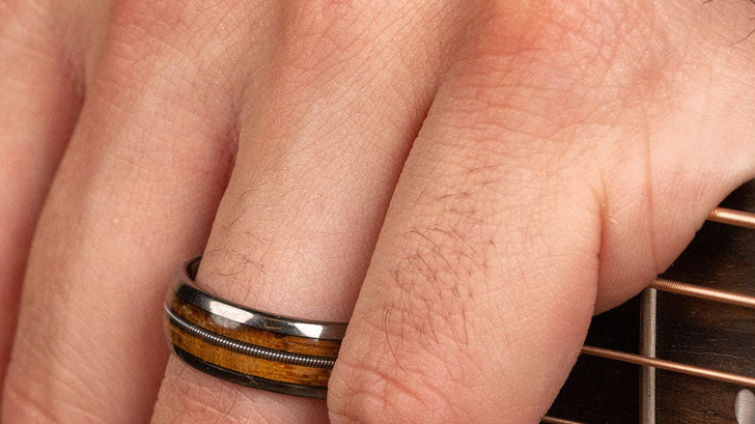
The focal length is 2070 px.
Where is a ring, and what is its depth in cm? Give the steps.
Location: (249, 341)
Edge pixels: (166, 308), (329, 372)
Apparent size = √((329 − 166)² + (372 − 308)²) = 175 px
Real size ≈ 2.0 cm
Distance = focal length × real size / apparent size = 2070 × 2.0 / 175 = 23.7 cm
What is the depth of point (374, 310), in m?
0.230
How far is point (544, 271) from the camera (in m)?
0.223
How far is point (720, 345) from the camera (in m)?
0.234
